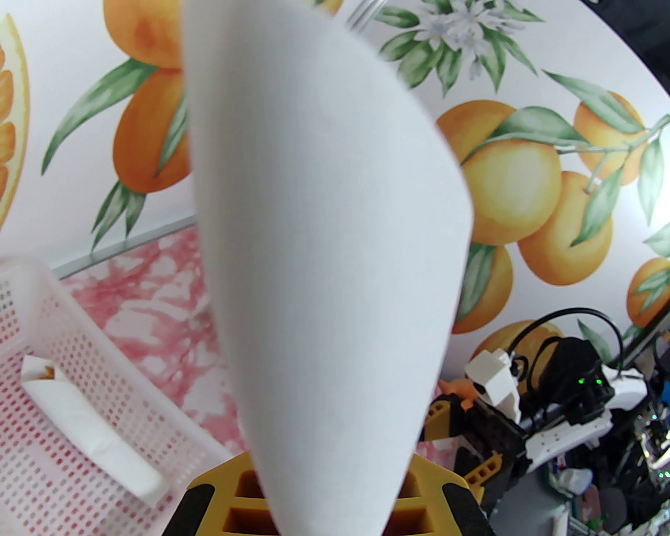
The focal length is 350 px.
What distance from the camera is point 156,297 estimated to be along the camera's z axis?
49.7 centimetres

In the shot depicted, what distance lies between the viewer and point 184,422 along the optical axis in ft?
0.925

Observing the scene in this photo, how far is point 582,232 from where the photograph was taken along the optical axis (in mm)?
598

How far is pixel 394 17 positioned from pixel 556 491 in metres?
1.275

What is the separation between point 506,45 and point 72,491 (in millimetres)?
979

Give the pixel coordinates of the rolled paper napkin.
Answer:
[324,236]

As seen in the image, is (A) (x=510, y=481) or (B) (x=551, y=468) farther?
(B) (x=551, y=468)

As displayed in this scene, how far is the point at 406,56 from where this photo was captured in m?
0.618

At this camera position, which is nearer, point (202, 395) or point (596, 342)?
point (202, 395)

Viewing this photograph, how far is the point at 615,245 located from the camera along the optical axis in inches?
22.48

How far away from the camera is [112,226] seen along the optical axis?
19.57 inches

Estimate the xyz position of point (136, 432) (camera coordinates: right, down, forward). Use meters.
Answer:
(-0.198, 0.171, 0.299)

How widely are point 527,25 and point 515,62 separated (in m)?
0.104

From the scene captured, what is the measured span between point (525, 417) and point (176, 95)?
0.611m

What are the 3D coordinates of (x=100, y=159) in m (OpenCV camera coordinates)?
(-0.300, -0.146, 0.379)

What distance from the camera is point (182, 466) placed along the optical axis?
29.9cm

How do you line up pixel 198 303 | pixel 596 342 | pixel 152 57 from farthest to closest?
1. pixel 596 342
2. pixel 198 303
3. pixel 152 57

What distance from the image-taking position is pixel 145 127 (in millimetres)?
416
